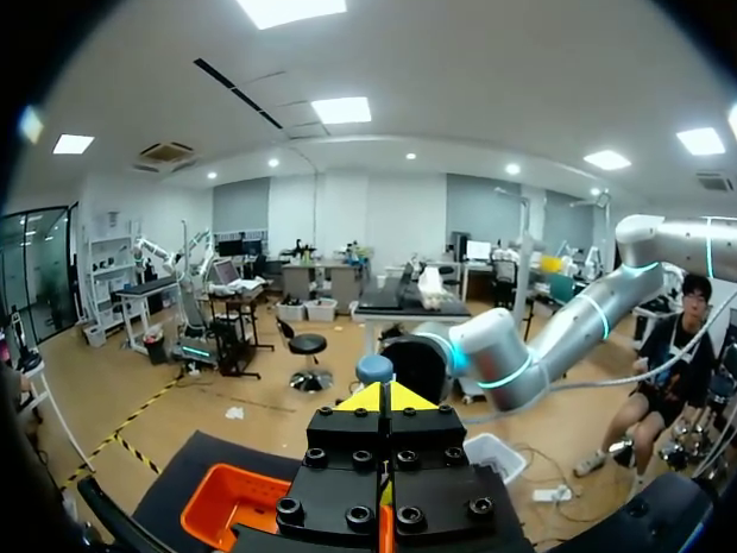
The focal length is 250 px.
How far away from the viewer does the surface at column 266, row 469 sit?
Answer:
1.2 feet.
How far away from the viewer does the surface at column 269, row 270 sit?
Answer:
15.1 feet.
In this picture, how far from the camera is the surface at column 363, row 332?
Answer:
10.1 feet.
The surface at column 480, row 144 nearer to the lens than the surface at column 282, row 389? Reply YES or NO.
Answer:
NO.
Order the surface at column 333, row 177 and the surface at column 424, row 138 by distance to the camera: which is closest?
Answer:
The surface at column 424, row 138.
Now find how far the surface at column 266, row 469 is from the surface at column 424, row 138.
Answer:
11.9 feet.
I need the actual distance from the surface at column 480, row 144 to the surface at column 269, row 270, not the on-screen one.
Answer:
13.8 feet.
